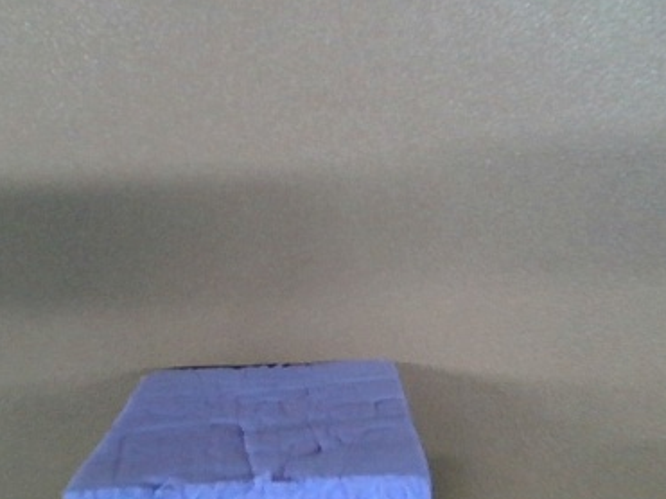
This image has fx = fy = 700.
- Would you say the spot at pixel (x=657, y=472) is behind the spot at pixel (x=146, y=451), depth-wise, from the camera's view? (Y/N)
= Y
- Range to the spot at pixel (x=203, y=237) (cm)?
= 16.3
- How much distance separates the camera from the spot at pixel (x=341, y=341) (cm)?
= 16.5
- How much distance separates the camera from the spot at pixel (x=20, y=298) (cm)?
= 16.9
- I want to know how far the spot at pixel (x=548, y=347) is from the camera. I need it in cm.
= 16.2
- At what distance from the camera does the spot at pixel (x=623, y=440) appear (cm)?
= 16.6
- Now find how far the spot at pixel (x=203, y=237) is from the spot at pixel (x=20, y=298). I need it in cm.
= 4.9
